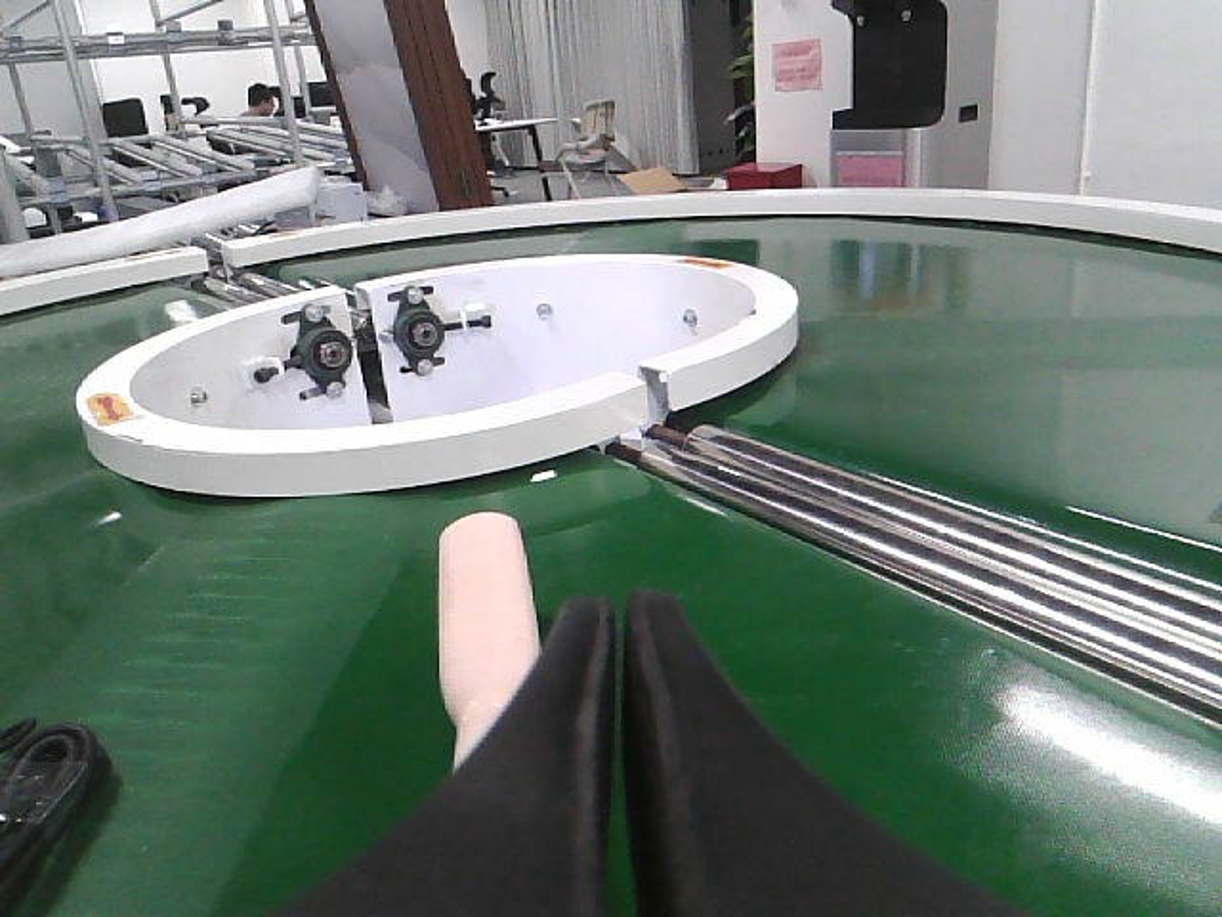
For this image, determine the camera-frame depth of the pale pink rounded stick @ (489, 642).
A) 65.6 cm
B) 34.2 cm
B
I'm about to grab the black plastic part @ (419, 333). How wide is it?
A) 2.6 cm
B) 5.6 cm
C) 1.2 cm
B
